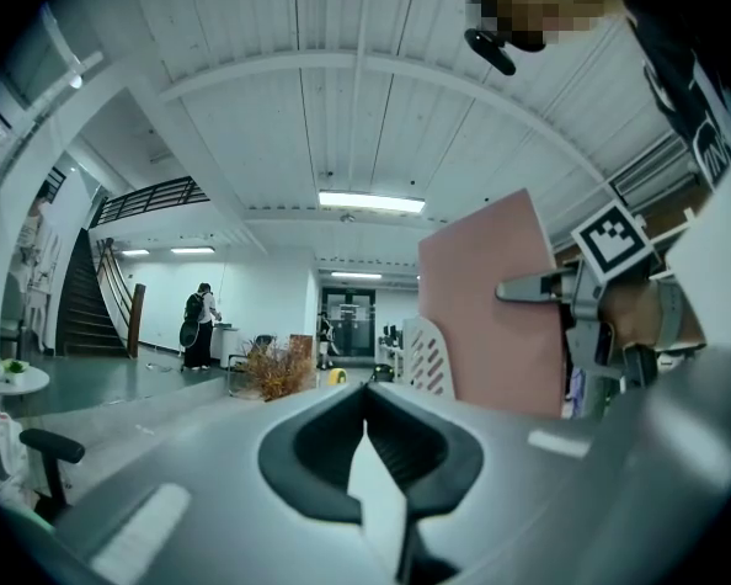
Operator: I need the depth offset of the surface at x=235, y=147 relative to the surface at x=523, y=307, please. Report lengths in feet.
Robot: about 4.1 feet
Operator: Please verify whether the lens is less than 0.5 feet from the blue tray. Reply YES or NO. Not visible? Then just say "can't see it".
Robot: can't see it
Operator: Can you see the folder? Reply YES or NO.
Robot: YES
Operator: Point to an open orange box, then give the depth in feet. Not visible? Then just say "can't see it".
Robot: can't see it
